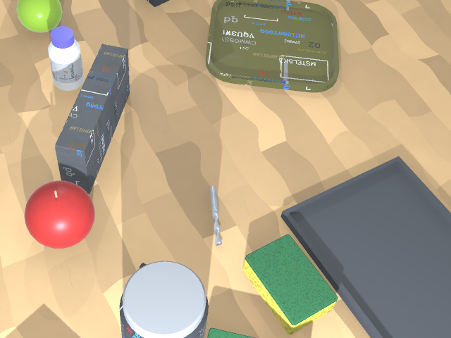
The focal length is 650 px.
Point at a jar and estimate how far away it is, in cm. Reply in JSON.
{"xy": [163, 303], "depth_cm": 58.7}
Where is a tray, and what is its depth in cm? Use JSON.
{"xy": [273, 44], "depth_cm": 101.2}
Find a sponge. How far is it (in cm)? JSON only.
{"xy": [289, 284], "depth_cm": 72.9}
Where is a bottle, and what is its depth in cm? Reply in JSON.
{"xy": [65, 59], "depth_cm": 87.2}
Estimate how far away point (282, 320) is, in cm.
72.2
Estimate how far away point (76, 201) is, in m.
0.728
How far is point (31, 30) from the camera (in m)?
0.968
